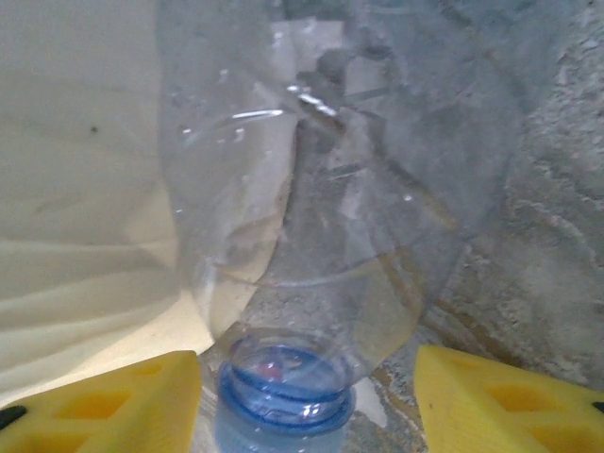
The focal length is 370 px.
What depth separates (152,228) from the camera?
0.090 m

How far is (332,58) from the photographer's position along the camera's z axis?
116 millimetres

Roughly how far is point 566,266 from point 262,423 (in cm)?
8.0

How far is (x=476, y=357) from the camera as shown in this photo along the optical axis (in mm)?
82

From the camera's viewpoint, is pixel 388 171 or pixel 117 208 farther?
pixel 388 171

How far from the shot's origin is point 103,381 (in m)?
0.073

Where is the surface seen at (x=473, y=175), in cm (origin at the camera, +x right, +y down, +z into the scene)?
(4.2, -1.3, 9.0)

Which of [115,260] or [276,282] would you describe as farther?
[276,282]

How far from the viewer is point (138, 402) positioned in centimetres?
6.5

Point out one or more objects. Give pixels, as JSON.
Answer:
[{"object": "clear bottle", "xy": [321, 236]}]

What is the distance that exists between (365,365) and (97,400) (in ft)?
0.230

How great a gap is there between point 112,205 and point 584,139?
101 mm

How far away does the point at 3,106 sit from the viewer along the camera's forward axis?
6.1 cm

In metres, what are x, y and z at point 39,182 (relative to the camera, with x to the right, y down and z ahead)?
(-0.048, -0.008, 0.066)

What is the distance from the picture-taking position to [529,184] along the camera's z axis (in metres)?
0.083

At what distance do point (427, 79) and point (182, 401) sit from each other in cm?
10.0

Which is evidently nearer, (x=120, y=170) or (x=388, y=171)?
(x=120, y=170)

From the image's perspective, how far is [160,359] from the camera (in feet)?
0.274
